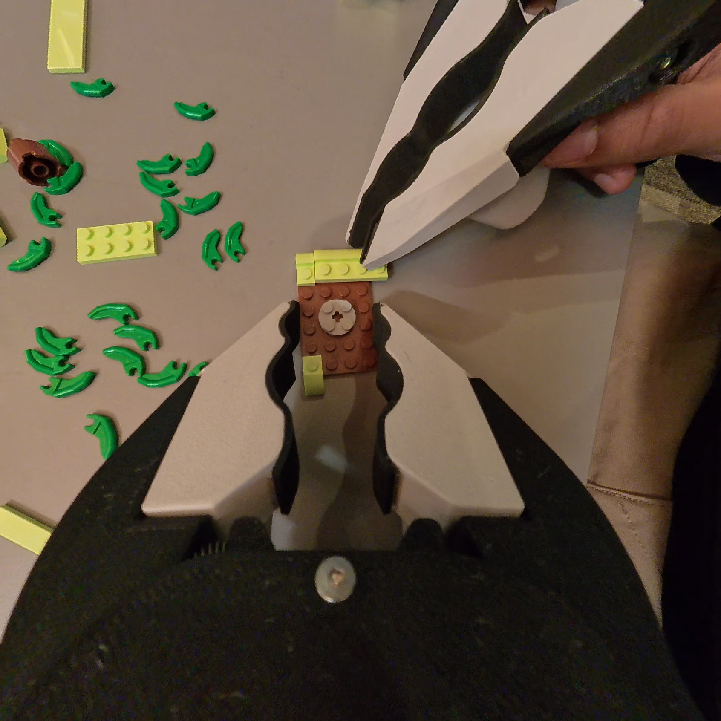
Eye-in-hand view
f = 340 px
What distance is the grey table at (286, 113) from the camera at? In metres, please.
0.167 m
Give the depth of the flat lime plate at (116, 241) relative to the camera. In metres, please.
0.142 m
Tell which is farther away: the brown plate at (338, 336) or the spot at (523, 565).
the brown plate at (338, 336)
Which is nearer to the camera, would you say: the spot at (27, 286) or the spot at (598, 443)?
the spot at (27, 286)
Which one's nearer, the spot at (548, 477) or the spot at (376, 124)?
the spot at (548, 477)
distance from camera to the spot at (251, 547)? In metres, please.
0.057 m
